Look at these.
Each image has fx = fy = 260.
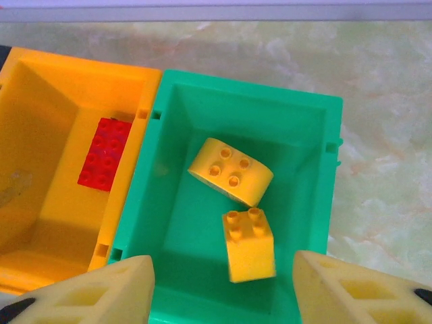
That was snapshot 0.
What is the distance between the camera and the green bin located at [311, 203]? ~16.0 cm
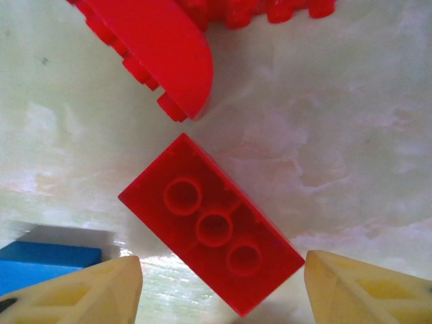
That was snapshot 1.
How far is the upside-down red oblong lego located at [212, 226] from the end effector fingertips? ~1.4 cm
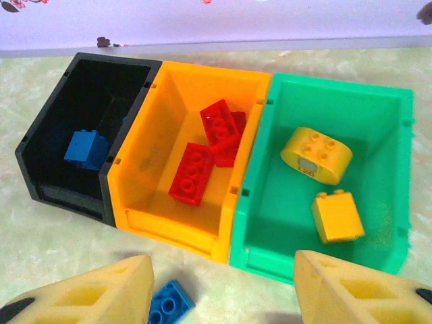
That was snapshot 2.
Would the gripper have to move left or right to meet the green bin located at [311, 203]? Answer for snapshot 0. right
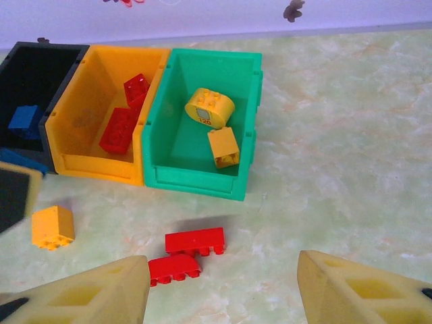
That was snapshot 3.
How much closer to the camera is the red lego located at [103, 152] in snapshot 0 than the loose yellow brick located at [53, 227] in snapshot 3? 7.3 cm
